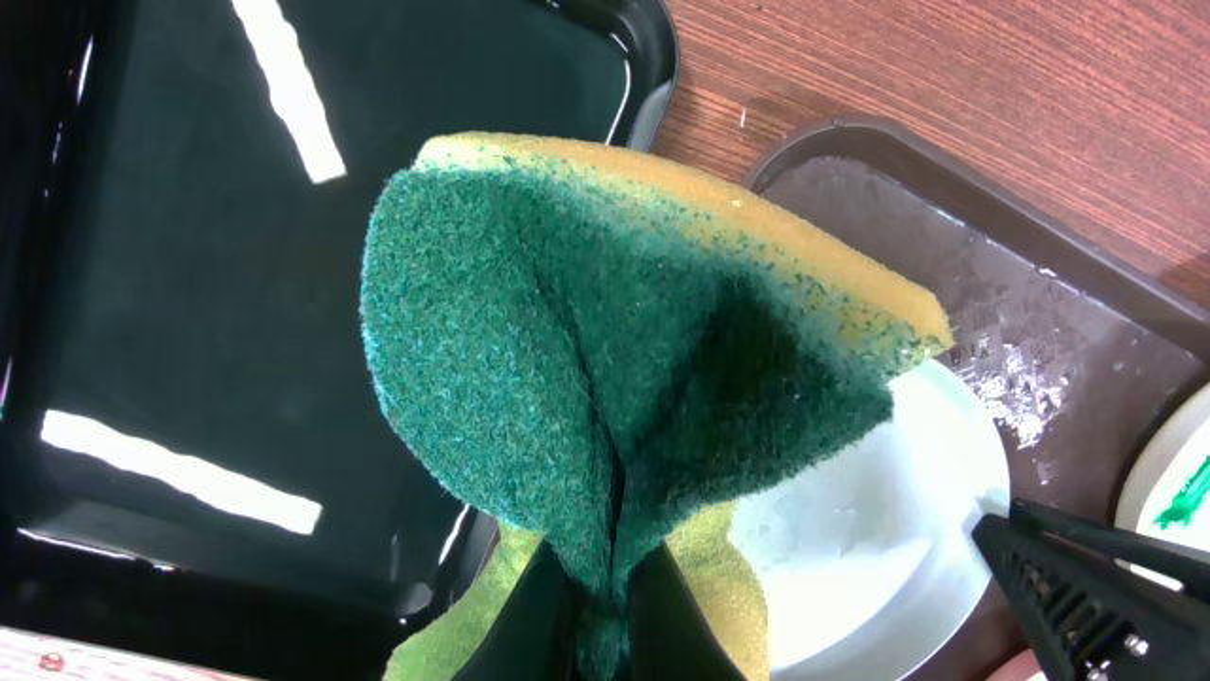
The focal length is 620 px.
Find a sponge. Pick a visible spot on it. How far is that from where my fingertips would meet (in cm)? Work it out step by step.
Where the fingertips would meet: pixel (600, 560), depth ≈ 9.5 cm
Sponge: pixel (619, 322), depth ≈ 7.6 cm
Forward = object depth − fingertip depth = 7.6 − 9.5 = -1.9 cm
Right of the fingertips ≈ 0.3 cm
Down from the fingertips ≈ -3.6 cm
Total distance = √(forward² + right² + down²) = √((-1.9)² + 0.3² + (-3.6)²) = 4.1 cm
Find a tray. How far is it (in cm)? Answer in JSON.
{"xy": [1078, 356], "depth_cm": 27.7}
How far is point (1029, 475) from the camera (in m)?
0.291
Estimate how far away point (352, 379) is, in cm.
23.7
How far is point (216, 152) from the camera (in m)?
0.211
